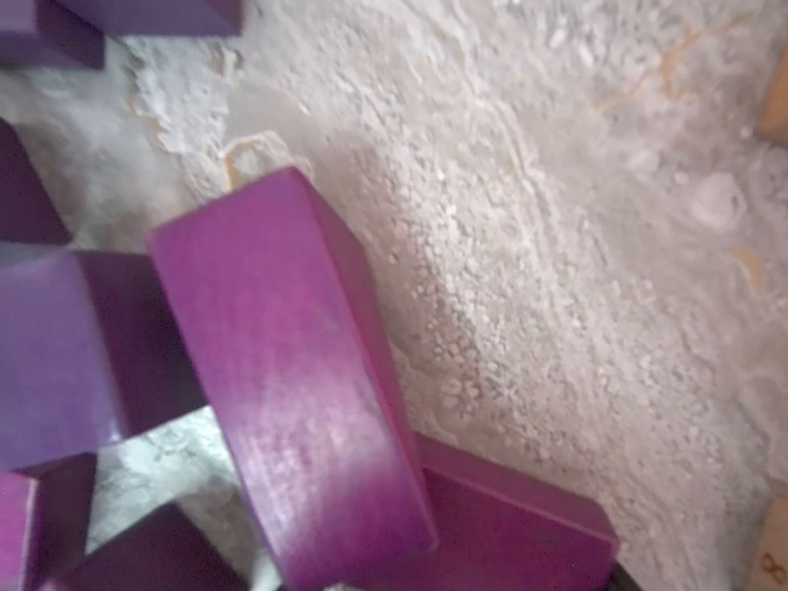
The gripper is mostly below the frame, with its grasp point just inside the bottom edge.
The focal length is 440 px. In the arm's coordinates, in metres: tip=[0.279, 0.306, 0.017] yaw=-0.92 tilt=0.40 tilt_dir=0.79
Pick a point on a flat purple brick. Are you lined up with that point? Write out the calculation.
Flat purple brick: pixel (501, 562)
Going straight down, the gripper lands at: (453, 586)
Gap right in the picture ≈ 0.010 m
Gap up in the picture ≈ 0.010 m
Picture right, in the arm's axes = (cos(yaw), sin(yaw)) = (cos(-0.92), sin(-0.92)) = (0.606, -0.796)
Picture up, in the arm's axes = (-sin(yaw), cos(yaw)) = (0.796, 0.606)
Move = gap right · picture right + gap up · picture up = 0.010 · (0.606, -0.796) + 0.010 · (0.796, 0.606) = (0.014, -0.002) m
New position = tip + move = (0.279, 0.306) + (0.014, -0.002) = (0.293, 0.304) m
Distance to move = √(0.014² + (-0.002)²) = 0.014 m
Lined up (within 0.02 m)? 0.014 < 0.02, so yes
